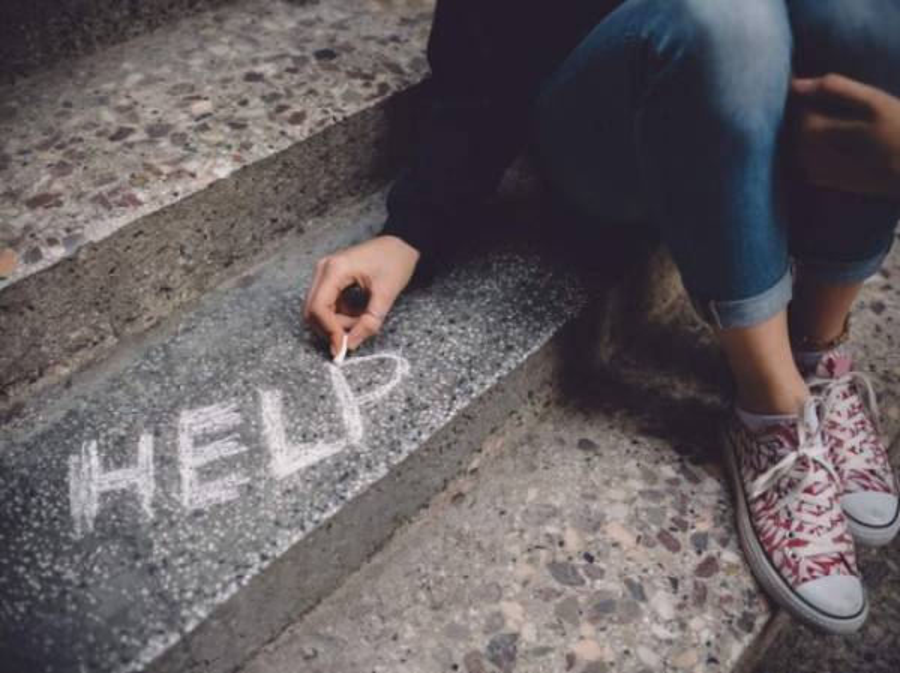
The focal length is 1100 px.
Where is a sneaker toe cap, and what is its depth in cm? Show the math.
Position in the image: (834, 595)
Edge pixels: (797, 589), (864, 598)
Apparent size = √((864 − 797)² + (598 − 589)²) = 68 px
Physical size ≈ 6.8 cm
Distance = focal length × physical size / apparent size = 1100 × 6.8 / 68 = 110.0 cm
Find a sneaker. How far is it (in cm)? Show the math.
Position in the image: (797, 520)
Edge pixels: (764, 427), (833, 631)
Apparent size = √((833 − 764)² + (631 − 427)²) = 215 px
Physical size ≈ 22.5 cm
Distance = focal length × physical size / apparent size = 1100 × 22.5 / 215 = 115.1 cm
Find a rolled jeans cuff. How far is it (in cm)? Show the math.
Position in the image: (747, 306)
Edge pixels: (702, 318), (792, 293)
Apparent size = √((792 − 702)² + (318 − 293)²) = 93 px
Physical size ≈ 9.1 cm
Distance = focal length × physical size / apparent size = 1100 × 9.1 / 93 = 107.6 cm
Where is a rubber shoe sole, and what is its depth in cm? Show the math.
Position in the image: (770, 570)
Edge pixels: (722, 433), (834, 633)
Apparent size = √((834 − 722)² + (633 − 433)²) = 229 px
Physical size ≈ 23.4 cm
Distance = focal length × physical size / apparent size = 1100 × 23.4 / 229 = 112.4 cm
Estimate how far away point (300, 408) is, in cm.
112.2
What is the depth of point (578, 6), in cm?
117.2
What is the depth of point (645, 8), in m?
1.019
